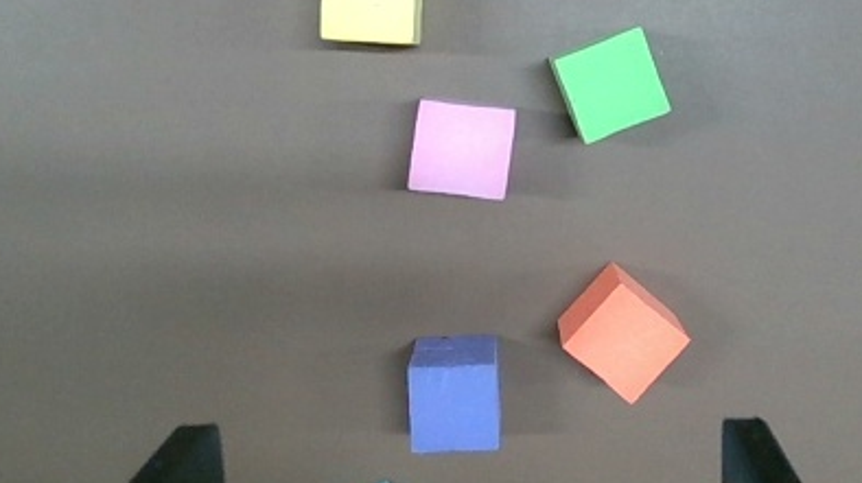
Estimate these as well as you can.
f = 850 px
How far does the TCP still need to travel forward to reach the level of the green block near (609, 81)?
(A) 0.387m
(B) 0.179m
(A)
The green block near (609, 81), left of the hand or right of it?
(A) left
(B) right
(B)
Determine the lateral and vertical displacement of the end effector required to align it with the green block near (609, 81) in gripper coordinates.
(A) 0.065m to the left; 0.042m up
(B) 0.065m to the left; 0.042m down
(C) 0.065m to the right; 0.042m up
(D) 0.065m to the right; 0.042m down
(C)
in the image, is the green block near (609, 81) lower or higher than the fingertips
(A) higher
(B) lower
(A)
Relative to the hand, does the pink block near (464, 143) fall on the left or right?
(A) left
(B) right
(A)
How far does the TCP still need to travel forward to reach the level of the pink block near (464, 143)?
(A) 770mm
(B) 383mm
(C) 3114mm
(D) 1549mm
(B)
